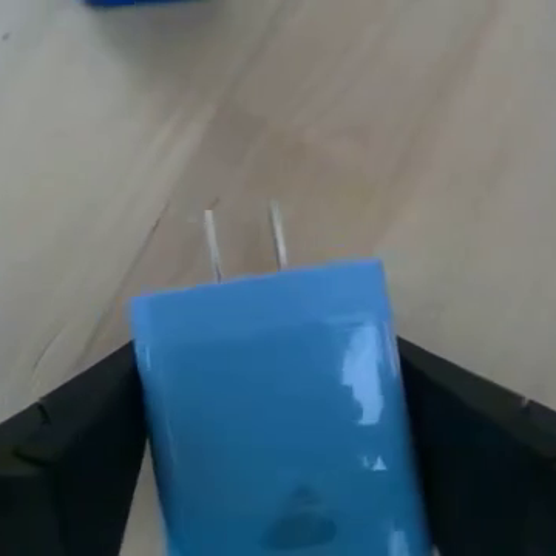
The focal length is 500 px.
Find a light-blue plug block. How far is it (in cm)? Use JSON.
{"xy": [286, 478], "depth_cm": 8.1}
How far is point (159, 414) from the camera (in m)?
0.08
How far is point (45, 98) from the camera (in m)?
0.11
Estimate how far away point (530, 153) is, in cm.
11.0
